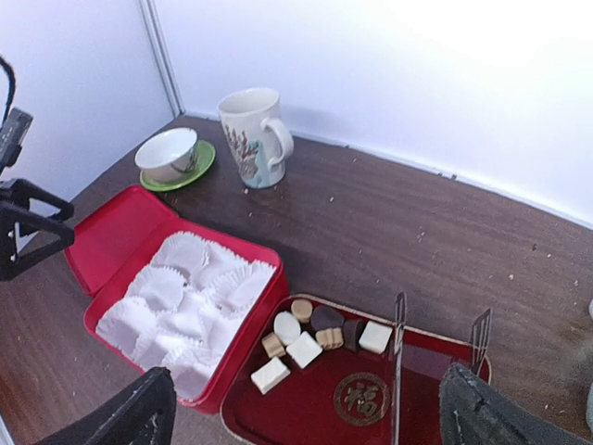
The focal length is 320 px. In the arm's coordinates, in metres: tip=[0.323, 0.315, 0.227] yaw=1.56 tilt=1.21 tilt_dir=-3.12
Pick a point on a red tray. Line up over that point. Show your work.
Red tray: at (299, 413)
Spot straight below the gripper: (327, 444)
Offset right in the image ≈ -0.025 m
Offset up in the image ≈ 0.033 m
Image right, in the arm's axes = (cos(yaw), sin(yaw)) = (cos(1.56), sin(1.56)) = (0.011, 1.000)
Image up, in the arm's axes = (-sin(yaw), cos(yaw)) = (-1.000, 0.011)
Move = offset right × image right + offset up × image up = -0.025 × (0.011, 1.000) + 0.033 × (-1.000, 0.011) = (-0.033, -0.025) m
New position = tip + move = (0.323, 0.315) + (-0.033, -0.025) = (0.290, 0.290) m
Distance to move = √((-0.033)² + (-0.025)²) = 0.041 m
Lined up already (within 0.02 m)? 0.041 ≥ 0.02, so no
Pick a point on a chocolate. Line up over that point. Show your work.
Chocolate: at (326, 317)
Spot straight below the gripper: (327, 444)
Offset right in the image ≈ 0.006 m
Offset up in the image ≈ 0.129 m
Image right, in the arm's axes = (cos(yaw), sin(yaw)) = (cos(1.56), sin(1.56)) = (0.011, 1.000)
Image up, in the arm's axes = (-sin(yaw), cos(yaw)) = (-1.000, 0.011)
Move = offset right × image right + offset up × image up = 0.006 × (0.011, 1.000) + 0.129 × (-1.000, 0.011) = (-0.129, 0.007) m
New position = tip + move = (0.323, 0.315) + (-0.129, 0.007) = (0.194, 0.322) m
Distance to move = √((-0.129)² + 0.007²) = 0.129 m
Lined up already (within 0.02 m)? 0.129 ≥ 0.02, so no
